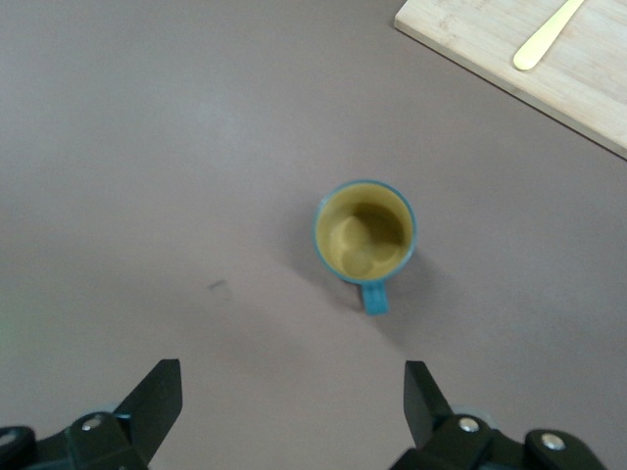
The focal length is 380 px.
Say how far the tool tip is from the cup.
approximately 9.3 in
